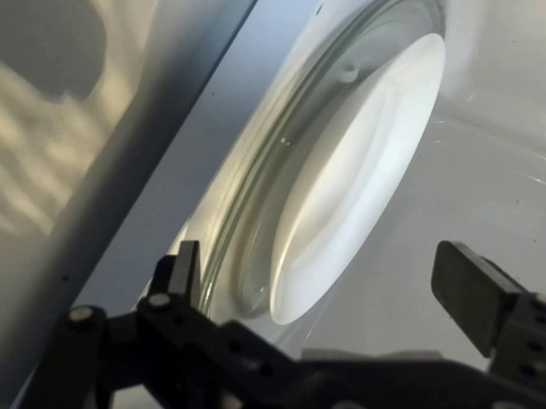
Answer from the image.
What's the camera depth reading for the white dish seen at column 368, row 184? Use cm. 32.4 centimeters
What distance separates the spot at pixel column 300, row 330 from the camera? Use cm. 40.1 centimeters
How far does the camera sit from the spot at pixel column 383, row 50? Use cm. 22.1 centimeters
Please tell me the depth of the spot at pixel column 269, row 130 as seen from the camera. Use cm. 18.2 centimeters
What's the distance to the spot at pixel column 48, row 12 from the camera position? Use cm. 12.4 centimeters
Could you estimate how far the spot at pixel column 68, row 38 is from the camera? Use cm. 13.3 centimeters
